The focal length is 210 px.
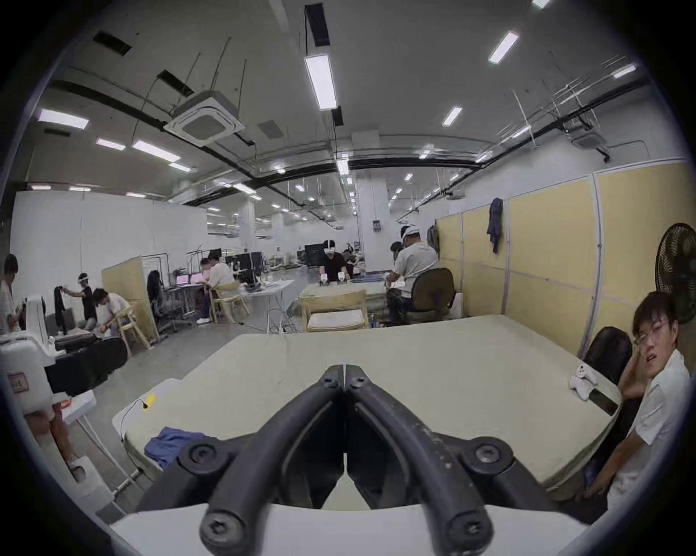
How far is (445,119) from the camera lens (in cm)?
493.0

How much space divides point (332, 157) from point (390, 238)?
130.78 inches

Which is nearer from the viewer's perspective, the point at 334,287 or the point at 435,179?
the point at 334,287

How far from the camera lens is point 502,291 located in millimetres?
1623

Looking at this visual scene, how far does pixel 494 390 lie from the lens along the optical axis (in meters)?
0.573

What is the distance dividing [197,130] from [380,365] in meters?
3.893

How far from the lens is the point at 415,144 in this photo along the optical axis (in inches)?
244.49

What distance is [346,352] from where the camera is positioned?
41.83 inches

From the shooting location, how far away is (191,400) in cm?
62.8

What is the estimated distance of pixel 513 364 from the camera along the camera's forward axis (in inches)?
26.46

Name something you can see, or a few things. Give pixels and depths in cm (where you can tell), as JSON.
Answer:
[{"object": "dark phone", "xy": [602, 400]}, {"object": "seated person", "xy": [655, 406]}, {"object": "crumpled blue shirt", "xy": [170, 443]}, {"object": "green-covered table", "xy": [413, 375], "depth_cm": 78.4}, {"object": "white controller", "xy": [581, 381]}]

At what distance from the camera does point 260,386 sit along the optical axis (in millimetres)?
793

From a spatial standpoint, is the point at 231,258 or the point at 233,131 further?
the point at 231,258

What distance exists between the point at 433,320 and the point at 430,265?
1.646ft

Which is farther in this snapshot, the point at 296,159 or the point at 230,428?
the point at 296,159

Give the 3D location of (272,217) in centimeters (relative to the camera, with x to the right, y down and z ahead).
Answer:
(-315.3, -253.4, 789.6)

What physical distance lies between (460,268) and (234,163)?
225.45 inches

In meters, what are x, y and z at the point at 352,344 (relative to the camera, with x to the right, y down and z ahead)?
(0.026, 0.381, 1.157)
